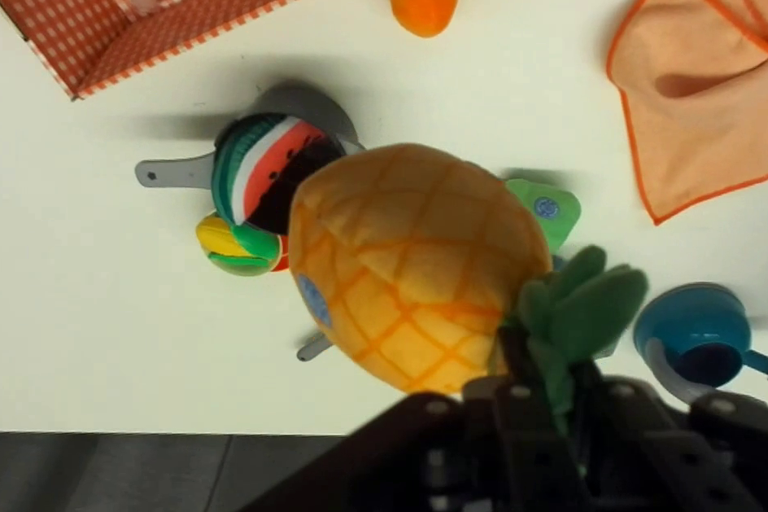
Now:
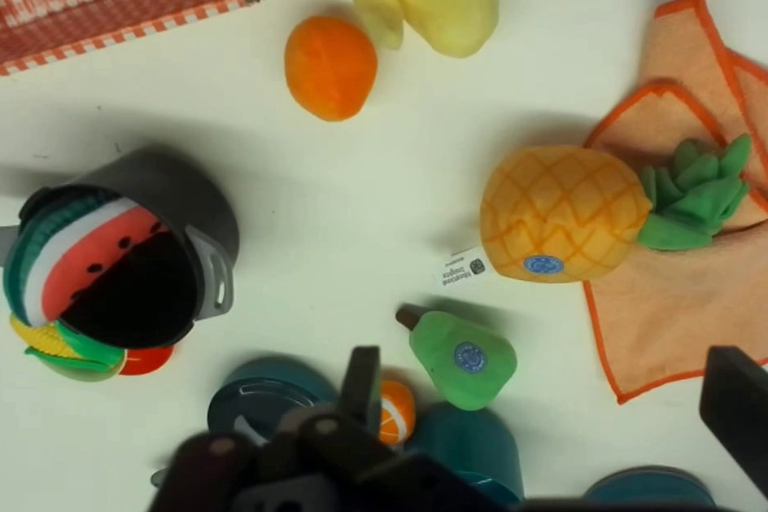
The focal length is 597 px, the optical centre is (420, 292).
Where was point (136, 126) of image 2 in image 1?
[272, 67]
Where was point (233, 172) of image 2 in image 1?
[348, 92]
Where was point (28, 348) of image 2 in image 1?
[210, 253]
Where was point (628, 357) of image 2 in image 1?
[661, 188]
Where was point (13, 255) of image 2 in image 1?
[219, 171]
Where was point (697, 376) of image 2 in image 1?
[716, 196]
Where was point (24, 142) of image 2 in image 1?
[186, 94]
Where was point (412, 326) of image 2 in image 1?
hidden
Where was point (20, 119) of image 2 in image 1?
[183, 76]
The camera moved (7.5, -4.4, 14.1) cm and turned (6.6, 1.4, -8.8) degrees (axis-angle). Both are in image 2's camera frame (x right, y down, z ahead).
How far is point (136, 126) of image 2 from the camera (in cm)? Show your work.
In image 1: (272, 67)
Lens distortion: small
Corrected for the turn = (272, 67) rotated by (-6.6, -1.4, 8.8) degrees = (292, 121)
Shift in x = 292 - 136 = 156 px
Pixels from centre = 292 - 420 = -128 px
Depth = (focal length * move right - pixels from centre * move ahead) / shift = (597 * 7.5 - (-128) * 14.1) / 156 = (4477.5 - (-1804.8)) / 156 = 6282.3 / 156 = 40.3 cm
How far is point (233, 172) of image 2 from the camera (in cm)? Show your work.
In image 1: (348, 92)
Lens distortion: small
Corrected for the turn = (348, 92) rotated by (-6.6, -1.4, 8.8) degrees = (361, 156)
Shift in x = 361 - 233 = 128 px
Pixels from centre = 361 - 420 = -59 px
Depth = (focal length * move right - pixels from centre * move ahead) / shift = (597 * 7.5 - (-59) * 14.1) / 128 = (4477.5 - (-831.9)) / 128 = 5309.4 / 128 = 41.5 cm
